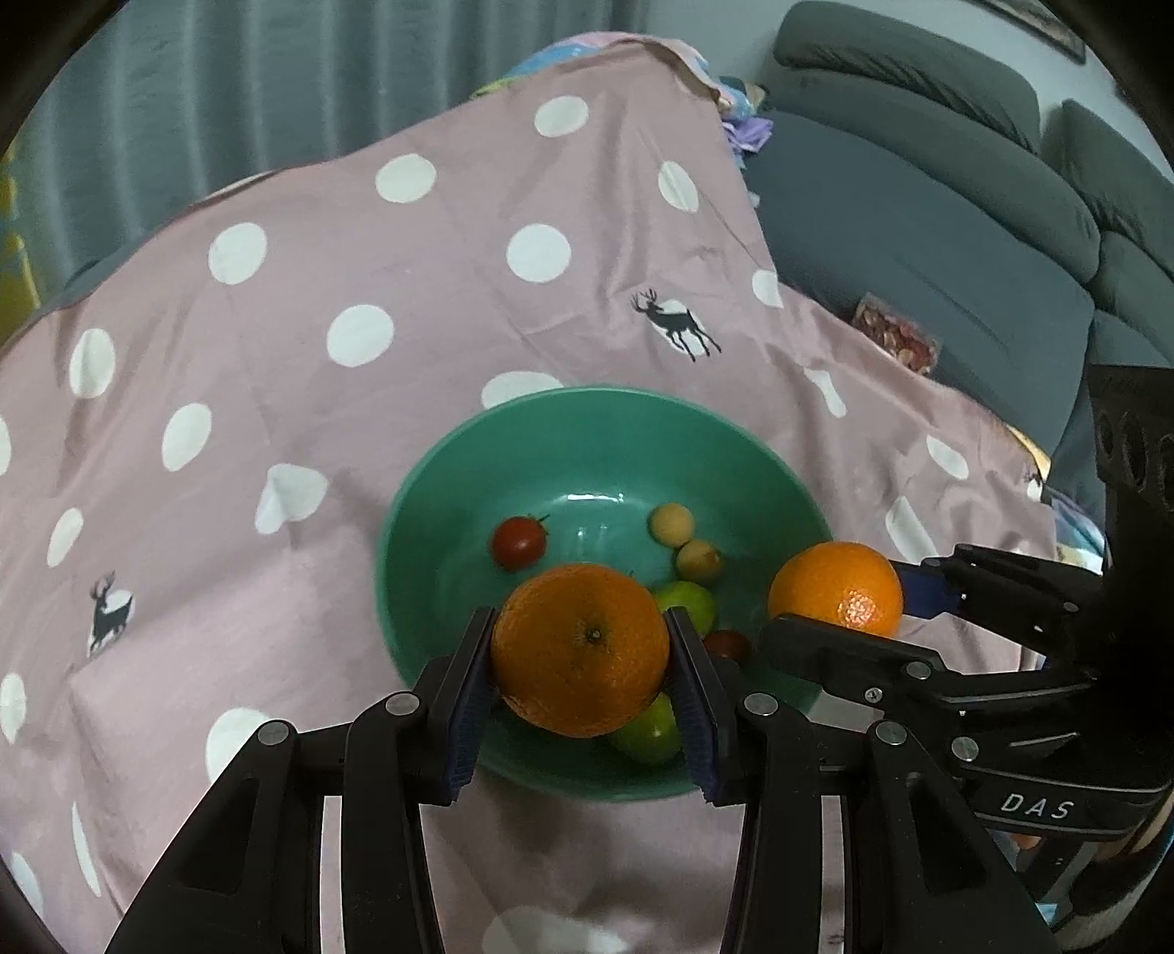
The orange fruit at pixel (580, 637) width? Tell me briefly. Answer: Approximately 4.0 centimetres.
Which of these is closer to the viewer: the orange fruit at pixel (580, 637) or the green bowl? Answer in a sentence. Answer: That would be the orange fruit.
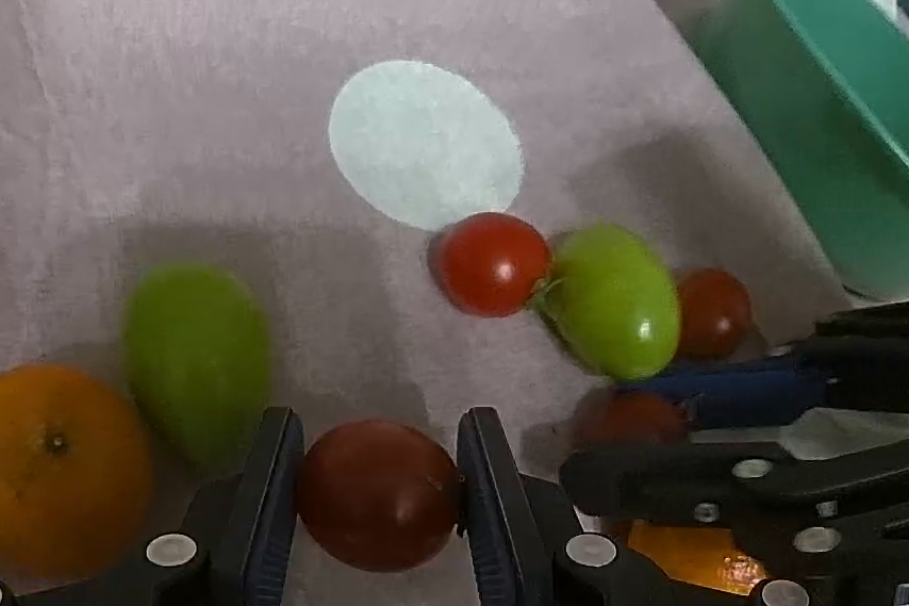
Which of these is closer to the viewer: the green fruit at pixel (196, 339) or the dark red tomato at pixel (379, 493)? Answer in a sentence. Answer: That would be the dark red tomato.
